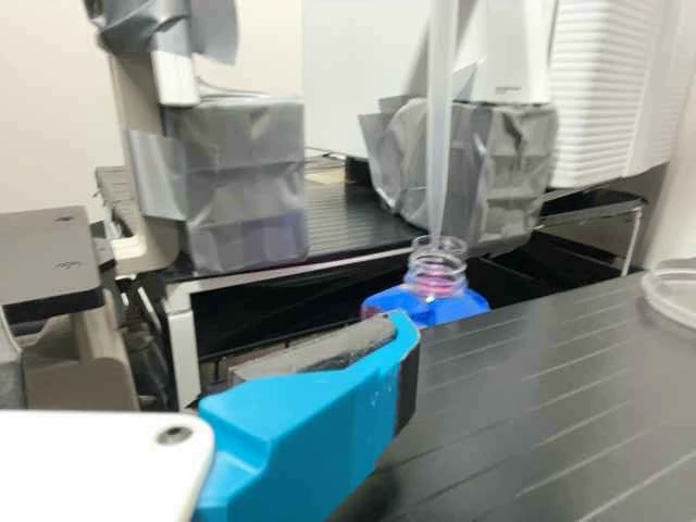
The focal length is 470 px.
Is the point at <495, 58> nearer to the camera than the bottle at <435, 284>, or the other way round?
The closer one is the bottle at <435, 284>.

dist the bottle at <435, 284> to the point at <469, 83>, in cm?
Just about 22.0 cm.

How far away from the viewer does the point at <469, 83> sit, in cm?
I'd say 43.0 cm.

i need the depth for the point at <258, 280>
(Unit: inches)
13.9 in or so.

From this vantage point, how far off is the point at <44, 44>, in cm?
Looks like 94.4 cm.

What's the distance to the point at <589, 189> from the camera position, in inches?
Approximately 24.8 in.

